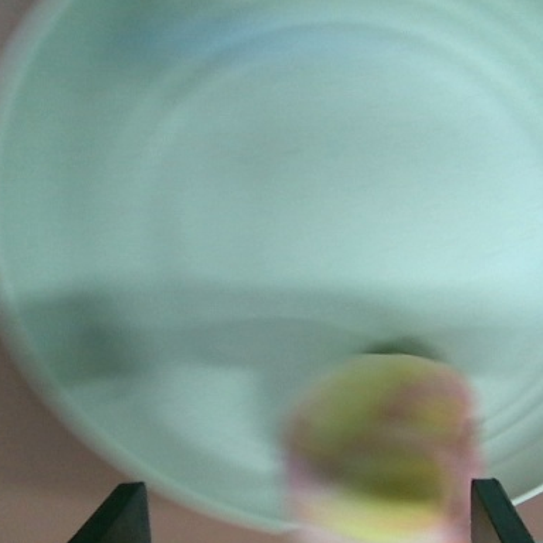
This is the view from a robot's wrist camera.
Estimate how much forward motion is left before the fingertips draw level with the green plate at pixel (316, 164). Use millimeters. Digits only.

18

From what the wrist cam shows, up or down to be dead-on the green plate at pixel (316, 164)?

up

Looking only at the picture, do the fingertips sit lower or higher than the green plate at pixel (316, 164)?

lower

